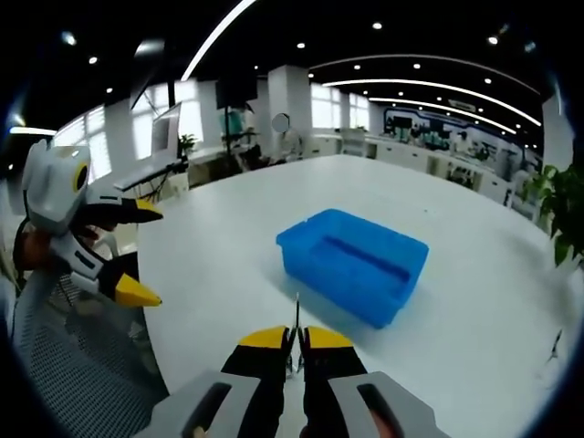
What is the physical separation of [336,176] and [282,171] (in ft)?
0.732

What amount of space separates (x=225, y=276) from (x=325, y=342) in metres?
0.204

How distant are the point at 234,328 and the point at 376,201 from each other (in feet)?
1.417

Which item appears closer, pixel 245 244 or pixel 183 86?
pixel 245 244

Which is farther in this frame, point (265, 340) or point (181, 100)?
point (181, 100)

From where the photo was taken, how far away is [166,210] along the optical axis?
19.16 inches

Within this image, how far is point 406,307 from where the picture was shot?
7.49 inches

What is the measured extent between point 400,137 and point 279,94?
338.9 centimetres

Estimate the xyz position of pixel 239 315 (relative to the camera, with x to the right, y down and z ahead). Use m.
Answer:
(-0.061, 0.092, 0.200)

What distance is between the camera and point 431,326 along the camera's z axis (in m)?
0.161

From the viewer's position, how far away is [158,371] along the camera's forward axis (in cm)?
13.5

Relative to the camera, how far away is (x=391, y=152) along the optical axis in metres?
2.241

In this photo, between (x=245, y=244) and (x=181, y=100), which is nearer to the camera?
(x=245, y=244)

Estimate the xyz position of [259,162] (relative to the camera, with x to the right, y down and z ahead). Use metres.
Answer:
(-0.451, -0.947, 2.410)

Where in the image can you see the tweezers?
(297, 316)

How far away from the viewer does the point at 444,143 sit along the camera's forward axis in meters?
3.462

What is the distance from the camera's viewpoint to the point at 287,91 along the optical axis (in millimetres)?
3257

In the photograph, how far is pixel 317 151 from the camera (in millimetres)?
3306
